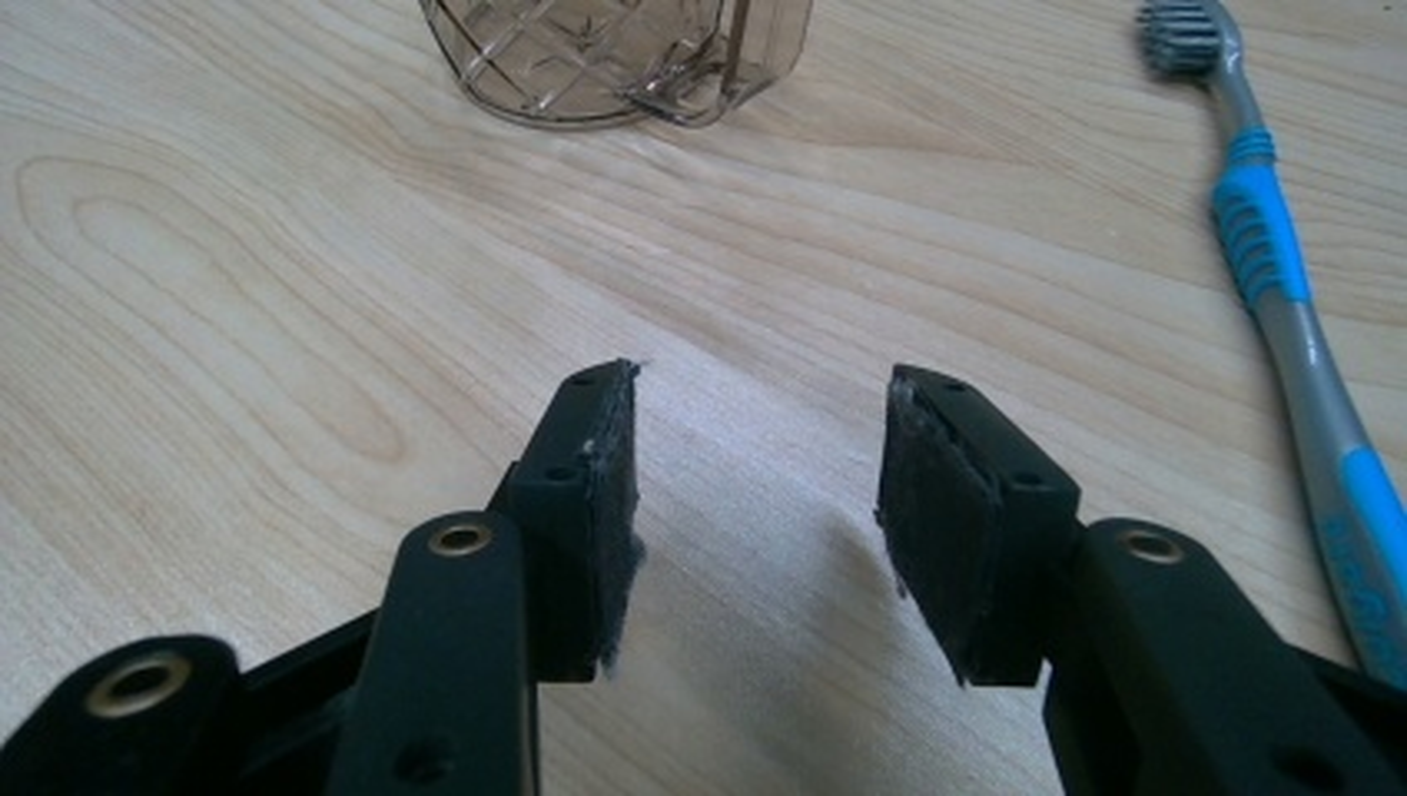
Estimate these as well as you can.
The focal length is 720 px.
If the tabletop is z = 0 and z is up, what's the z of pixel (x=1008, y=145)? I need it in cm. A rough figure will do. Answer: Its height is 0 cm.
